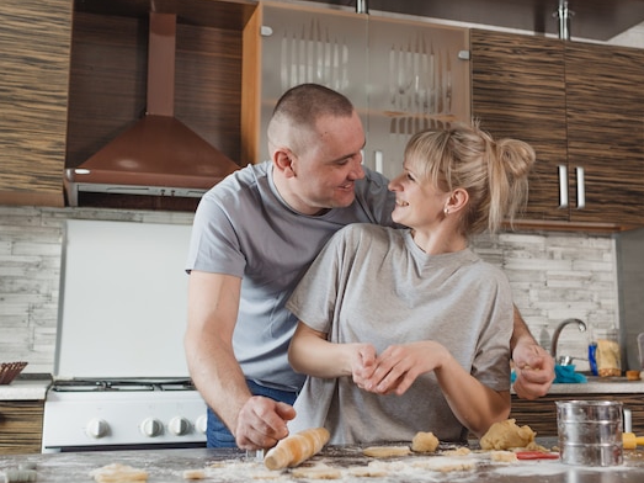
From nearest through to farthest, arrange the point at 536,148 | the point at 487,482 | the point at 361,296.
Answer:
1. the point at 487,482
2. the point at 361,296
3. the point at 536,148

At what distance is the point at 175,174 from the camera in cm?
291

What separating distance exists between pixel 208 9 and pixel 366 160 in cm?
88

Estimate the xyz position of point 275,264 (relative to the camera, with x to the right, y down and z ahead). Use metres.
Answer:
(-0.11, 0.05, 1.90)

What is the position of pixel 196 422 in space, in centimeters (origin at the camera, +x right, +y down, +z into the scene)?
(-42, 60, 265)

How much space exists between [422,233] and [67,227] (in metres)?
1.87

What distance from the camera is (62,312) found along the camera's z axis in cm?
311

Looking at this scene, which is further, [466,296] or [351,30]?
[351,30]

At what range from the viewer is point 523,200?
3319mm

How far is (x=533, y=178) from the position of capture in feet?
11.1

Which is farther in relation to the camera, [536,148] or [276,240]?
[536,148]

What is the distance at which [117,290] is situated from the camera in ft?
10.4

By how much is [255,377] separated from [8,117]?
1.44 metres

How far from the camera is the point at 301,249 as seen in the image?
75.4 inches

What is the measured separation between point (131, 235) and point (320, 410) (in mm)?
1812

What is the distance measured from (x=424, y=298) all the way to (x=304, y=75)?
1.69 m

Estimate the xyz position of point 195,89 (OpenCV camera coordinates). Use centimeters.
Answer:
(-54, -64, 336)

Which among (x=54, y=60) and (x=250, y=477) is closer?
(x=250, y=477)

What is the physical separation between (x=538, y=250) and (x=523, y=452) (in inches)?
97.7

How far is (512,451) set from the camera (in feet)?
4.50

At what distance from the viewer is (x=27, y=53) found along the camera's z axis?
2.83 metres

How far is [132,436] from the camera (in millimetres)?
2595

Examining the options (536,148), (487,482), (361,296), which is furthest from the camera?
(536,148)
